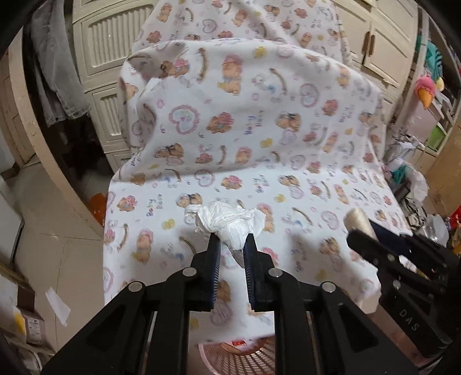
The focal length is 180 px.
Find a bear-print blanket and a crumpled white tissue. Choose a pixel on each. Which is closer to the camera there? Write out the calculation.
Bear-print blanket: pixel (259, 130), depth ~ 23.1 cm
Crumpled white tissue: pixel (228, 221), depth ~ 12.6 cm
Comparison: 12.6 < 23.1
Answer: crumpled white tissue
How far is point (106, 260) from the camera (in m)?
0.177
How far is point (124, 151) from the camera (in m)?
0.540
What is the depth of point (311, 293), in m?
0.063
